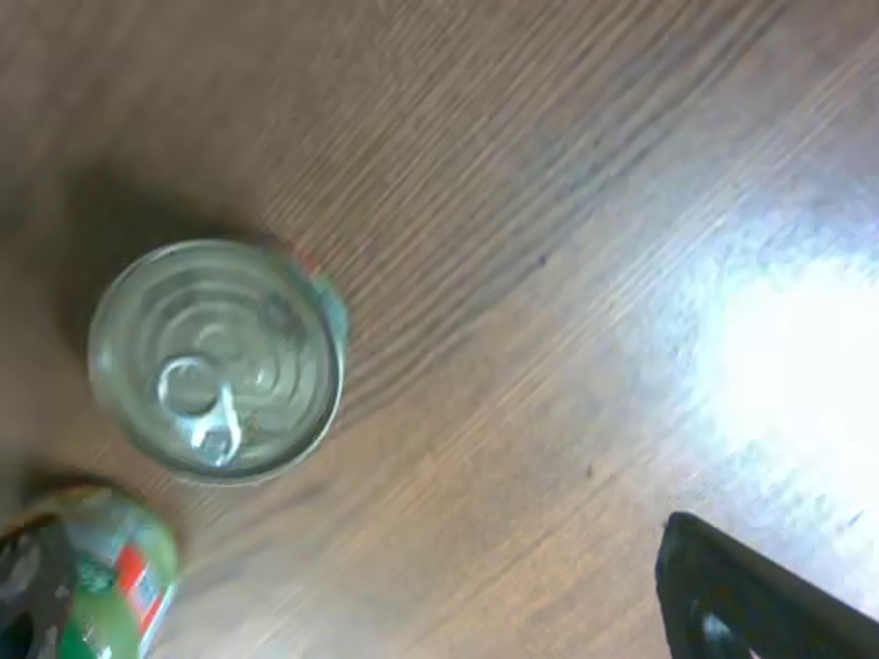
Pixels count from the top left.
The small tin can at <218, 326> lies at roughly 7 inches from the camera.
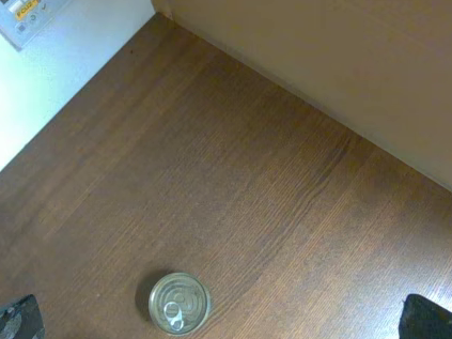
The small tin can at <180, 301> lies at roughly 17 inches from the camera.
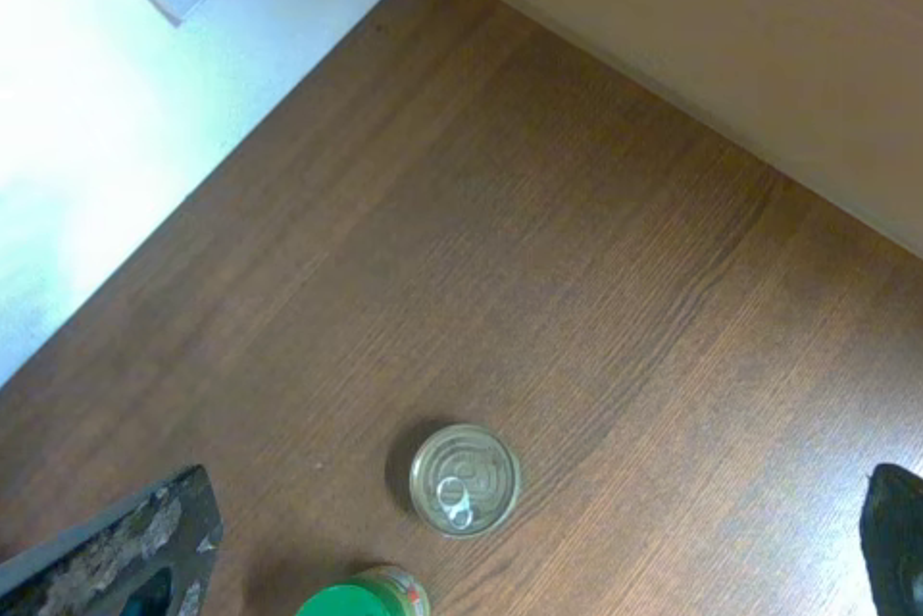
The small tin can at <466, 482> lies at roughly 17 inches from the camera.
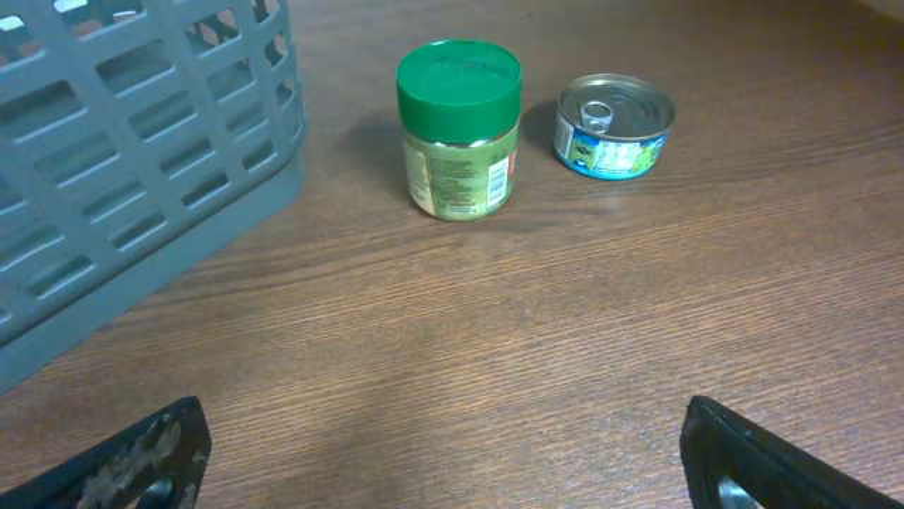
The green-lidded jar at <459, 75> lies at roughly 9 inches from the camera.
